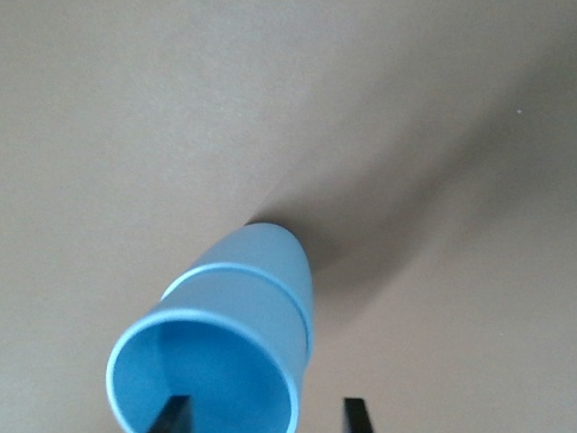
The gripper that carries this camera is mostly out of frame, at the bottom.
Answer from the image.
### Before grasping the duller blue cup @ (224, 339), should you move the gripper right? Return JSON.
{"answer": false}

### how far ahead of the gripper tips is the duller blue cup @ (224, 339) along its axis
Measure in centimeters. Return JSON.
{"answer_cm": 6.6}

